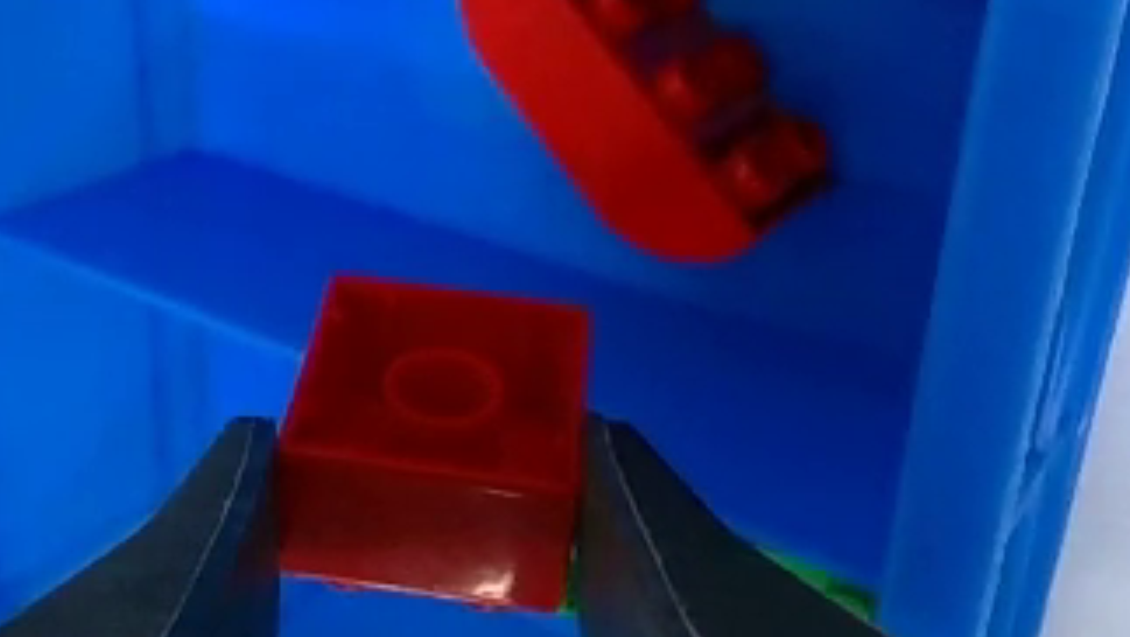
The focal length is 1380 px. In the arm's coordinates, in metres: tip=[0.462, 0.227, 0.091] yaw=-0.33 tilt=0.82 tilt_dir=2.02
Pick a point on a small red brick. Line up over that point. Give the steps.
Small red brick: pixel (435, 428)
Going straight down, the gripper lands at: (433, 451)
Gap right in the image ≈ 0.002 m
Gap up in the image ≈ 0.005 m
Image right, in the arm's axes = (cos(yaw), sin(yaw)) = (cos(-0.33), sin(-0.33)) = (0.946, -0.324)
Image up, in the arm's axes = (-sin(yaw), cos(yaw)) = (0.324, 0.946)
Move = gap right * image right + gap up * image up = 0.002 * (0.946, -0.324) + 0.005 * (0.324, 0.946) = (0.004, 0.004) m
Goal = tip + move = (0.462, 0.227) + (0.004, 0.004) = (0.466, 0.231) m
Length of the move = sqrt(0.004^2 + 0.004^2) = 0.006 m
Lined up already (within 0.02 m)? 0.006 < 0.02, so yes
